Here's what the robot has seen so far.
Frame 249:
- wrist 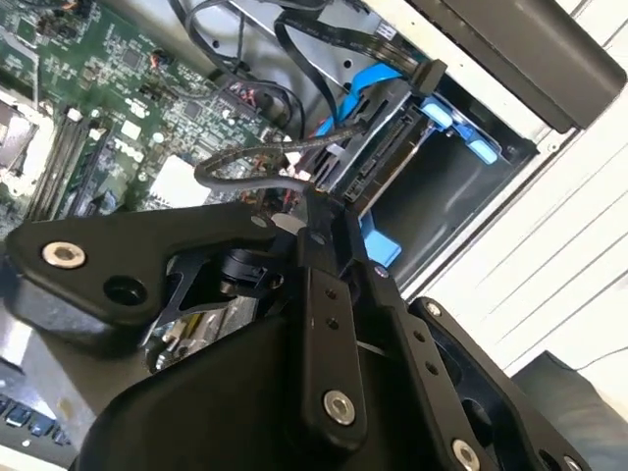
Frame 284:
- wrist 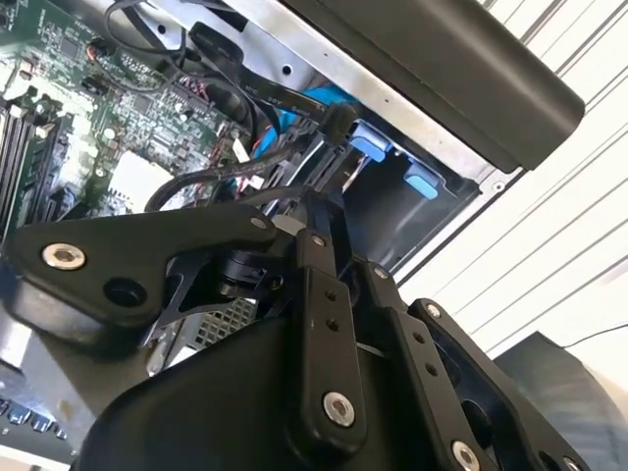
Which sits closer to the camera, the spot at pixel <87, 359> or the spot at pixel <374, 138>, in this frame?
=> Closer: the spot at pixel <87, 359>
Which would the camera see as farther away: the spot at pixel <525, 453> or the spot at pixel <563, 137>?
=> The spot at pixel <563, 137>.
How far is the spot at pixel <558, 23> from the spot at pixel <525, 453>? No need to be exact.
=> Around 0.30 m, point to point.
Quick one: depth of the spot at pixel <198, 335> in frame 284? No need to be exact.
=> About 0.25 m from the camera.
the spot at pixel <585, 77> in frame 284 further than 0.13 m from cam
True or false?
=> true
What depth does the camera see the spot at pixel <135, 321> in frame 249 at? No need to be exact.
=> Its depth is about 0.07 m.
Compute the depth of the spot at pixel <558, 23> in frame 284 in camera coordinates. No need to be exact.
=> Its depth is about 0.27 m.
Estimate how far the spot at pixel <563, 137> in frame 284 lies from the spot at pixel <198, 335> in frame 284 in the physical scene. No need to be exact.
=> It comes to 0.23 m.
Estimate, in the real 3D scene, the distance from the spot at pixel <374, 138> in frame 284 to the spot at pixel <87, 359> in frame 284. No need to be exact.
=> That's roughly 0.14 m.
